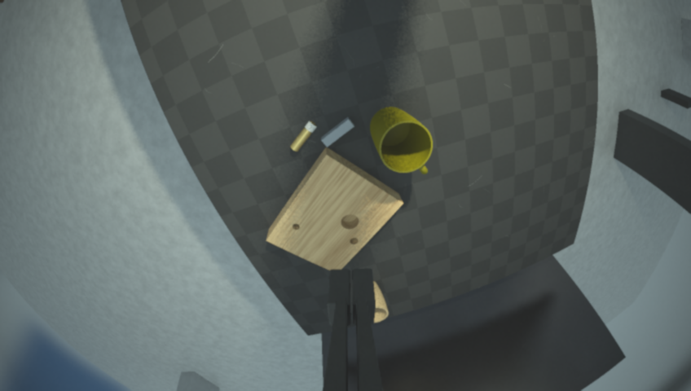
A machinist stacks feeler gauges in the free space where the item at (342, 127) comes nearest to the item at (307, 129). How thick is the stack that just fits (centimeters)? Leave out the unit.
1.7
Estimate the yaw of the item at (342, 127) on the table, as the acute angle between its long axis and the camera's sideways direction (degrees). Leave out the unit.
38
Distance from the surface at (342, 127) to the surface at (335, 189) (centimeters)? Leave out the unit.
9.6
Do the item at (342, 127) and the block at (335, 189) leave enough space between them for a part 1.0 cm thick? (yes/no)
No
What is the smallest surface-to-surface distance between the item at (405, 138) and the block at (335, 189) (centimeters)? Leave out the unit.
5.0
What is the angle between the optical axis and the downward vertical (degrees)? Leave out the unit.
31
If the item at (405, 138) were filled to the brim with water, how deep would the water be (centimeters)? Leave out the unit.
8.7
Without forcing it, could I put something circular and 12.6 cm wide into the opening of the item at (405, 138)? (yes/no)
No
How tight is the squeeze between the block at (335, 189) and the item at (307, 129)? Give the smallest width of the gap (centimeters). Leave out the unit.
3.3
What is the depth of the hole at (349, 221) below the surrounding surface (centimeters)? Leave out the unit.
2.1
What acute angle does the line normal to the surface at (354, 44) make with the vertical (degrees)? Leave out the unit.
0
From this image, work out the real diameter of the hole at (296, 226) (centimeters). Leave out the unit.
1.3
